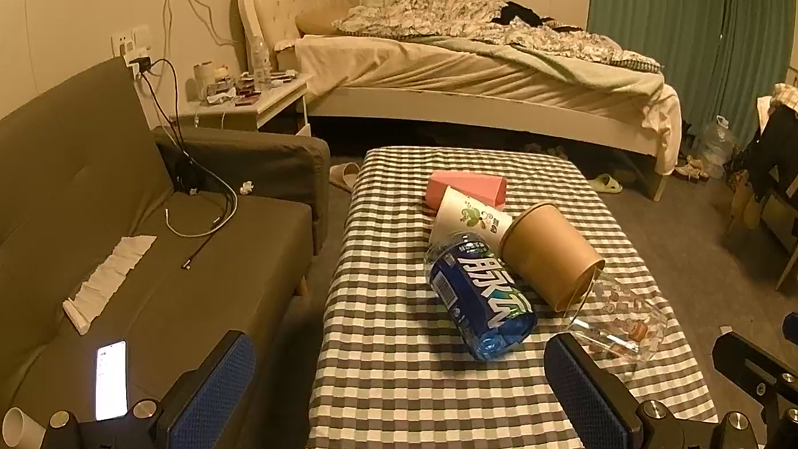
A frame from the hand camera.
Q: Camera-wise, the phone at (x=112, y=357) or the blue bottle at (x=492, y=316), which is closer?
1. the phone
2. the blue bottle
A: 2.
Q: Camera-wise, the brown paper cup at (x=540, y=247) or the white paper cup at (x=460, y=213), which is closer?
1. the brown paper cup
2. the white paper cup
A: 1.
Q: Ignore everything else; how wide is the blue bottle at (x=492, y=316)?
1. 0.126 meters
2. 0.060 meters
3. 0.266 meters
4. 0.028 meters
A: 2.
